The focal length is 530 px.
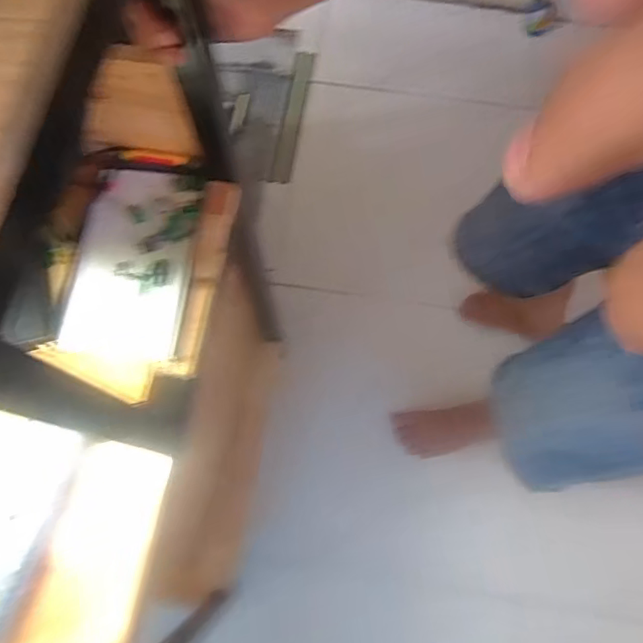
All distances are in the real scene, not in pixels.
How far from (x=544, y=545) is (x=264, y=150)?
1.09 m

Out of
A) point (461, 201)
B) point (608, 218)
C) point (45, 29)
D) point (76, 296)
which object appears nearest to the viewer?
point (45, 29)

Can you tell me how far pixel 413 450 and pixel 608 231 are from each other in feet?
2.02

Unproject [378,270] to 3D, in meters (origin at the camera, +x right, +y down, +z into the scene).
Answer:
(0.126, -0.113, 1.173)

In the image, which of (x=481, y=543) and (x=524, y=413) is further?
(x=481, y=543)

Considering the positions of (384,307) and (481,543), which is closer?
(481,543)

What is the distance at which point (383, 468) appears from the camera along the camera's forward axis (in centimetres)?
104.0

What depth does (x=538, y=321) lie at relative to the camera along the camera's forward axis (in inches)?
34.97

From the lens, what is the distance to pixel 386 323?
112.9 centimetres

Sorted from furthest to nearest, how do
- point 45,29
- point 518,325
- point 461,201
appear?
point 461,201, point 518,325, point 45,29

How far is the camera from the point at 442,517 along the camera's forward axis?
1.01 meters

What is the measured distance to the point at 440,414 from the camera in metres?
1.04

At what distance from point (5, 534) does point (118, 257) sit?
0.23 m

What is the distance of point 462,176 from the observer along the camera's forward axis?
1215mm

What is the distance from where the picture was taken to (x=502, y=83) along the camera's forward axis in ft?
4.08

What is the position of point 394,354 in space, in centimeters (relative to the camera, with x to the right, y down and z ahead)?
(15.2, 7.0, 110.5)

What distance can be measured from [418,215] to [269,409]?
562 millimetres

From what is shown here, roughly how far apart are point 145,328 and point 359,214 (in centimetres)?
82.9

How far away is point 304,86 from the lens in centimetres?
125.5

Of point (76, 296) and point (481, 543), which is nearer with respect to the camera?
point (76, 296)

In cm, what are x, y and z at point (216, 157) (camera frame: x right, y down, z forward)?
(-26.9, -42.2, 136.2)

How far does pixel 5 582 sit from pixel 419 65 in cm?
129.0

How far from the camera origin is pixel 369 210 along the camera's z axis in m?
1.21
